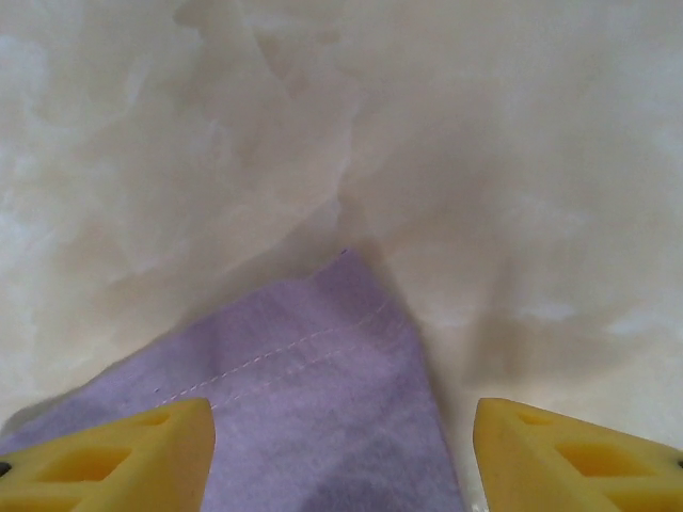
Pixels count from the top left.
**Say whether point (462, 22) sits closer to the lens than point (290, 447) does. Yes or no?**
Yes

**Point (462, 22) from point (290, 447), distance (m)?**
0.111 meters

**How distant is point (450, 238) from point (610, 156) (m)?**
0.039 meters

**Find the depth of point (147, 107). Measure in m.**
0.101 meters

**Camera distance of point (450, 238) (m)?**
0.098 meters

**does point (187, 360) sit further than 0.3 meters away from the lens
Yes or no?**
No

